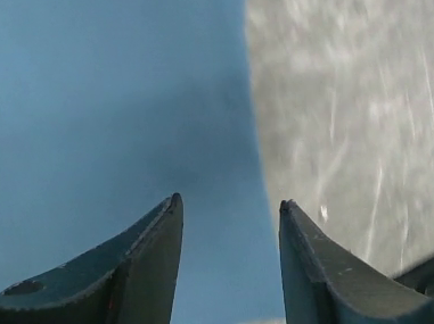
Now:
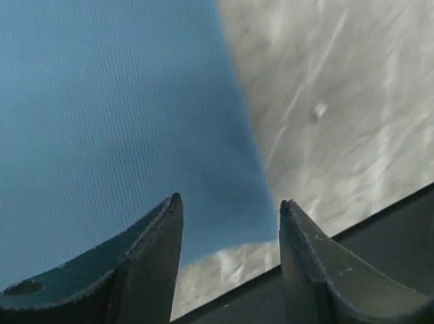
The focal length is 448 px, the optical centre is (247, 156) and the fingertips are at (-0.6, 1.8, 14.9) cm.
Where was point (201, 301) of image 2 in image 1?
out of view
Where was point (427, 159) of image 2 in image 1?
[404, 248]
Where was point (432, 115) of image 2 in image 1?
[409, 214]
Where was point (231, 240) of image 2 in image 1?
[244, 314]
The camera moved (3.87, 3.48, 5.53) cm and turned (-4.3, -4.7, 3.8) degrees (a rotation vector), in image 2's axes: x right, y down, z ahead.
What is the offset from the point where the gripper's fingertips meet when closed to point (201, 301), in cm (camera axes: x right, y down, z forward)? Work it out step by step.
In image 1: out of view, so can't triangulate
Estimated depth ≈ 23.1 cm
Right of the camera = (x − centre x) × depth / focal length = (201 − 247) × 23.1 / 448 = -2.4 cm
Down from the camera = (y − centre y) × depth / focal length = (301 − 156) × 23.1 / 448 = 7.5 cm
From the fingertips = (right, down, depth) − fingertips = (-2.4, 7.5, 23.1) − (-0.6, 1.8, 14.9) = (-1.8, 5.7, 8.2) cm
If I closed now, would that point be between the fingertips? no
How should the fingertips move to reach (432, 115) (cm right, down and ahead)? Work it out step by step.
In image 1: (409, 214)
Lens distortion: small
With the camera's turn undone = (409, 214) rotated by (4.3, 4.7, -3.8) degrees = (453, 169)
Parallax in y = 169 − 115 = 54 px
Pixels from centre = 169 − 156 = 13 px
Depth = (focal length × move down − pixels from centre × move ahead) / parallax = (448 × 3.48 − 13 × 5.53) / 54 = (1559.04 − 71.89) / 54 = 1487.15 / 54 = 27.5 cm
Right of the camera = (x − centre x) × depth / focal length = (432 − 247) × 27.5 / 448 = 11.4 cm
Down from the camera = (y − centre y) × depth / focal length = (115 − 156) × 27.5 / 448 = -2.5 cm
From the fingertips = (right, down, depth) − fingertips = (11.4, -2.5, 27.5) − (-0.6, 1.8, 14.9) = (12.0, -4.3, 12.6) cm
If I closed now, would that point be between the fingertips? no
